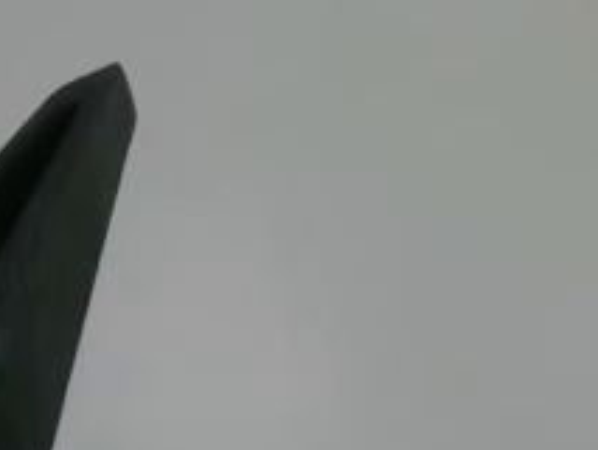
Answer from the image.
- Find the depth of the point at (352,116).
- About 13.5 in.
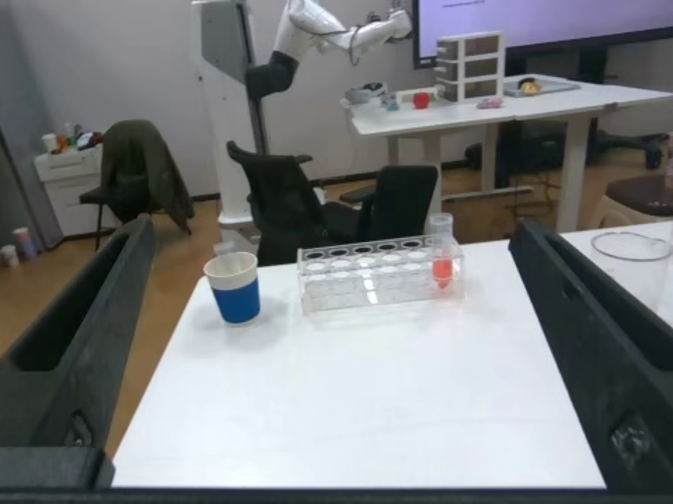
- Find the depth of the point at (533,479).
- About 16.1 in.
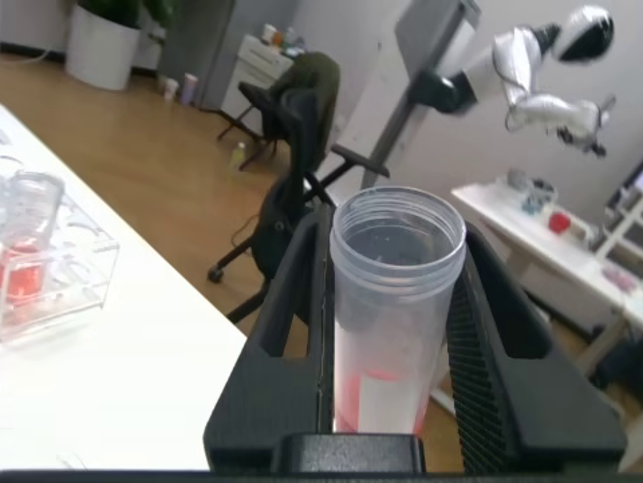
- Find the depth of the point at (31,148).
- About 22.2 in.
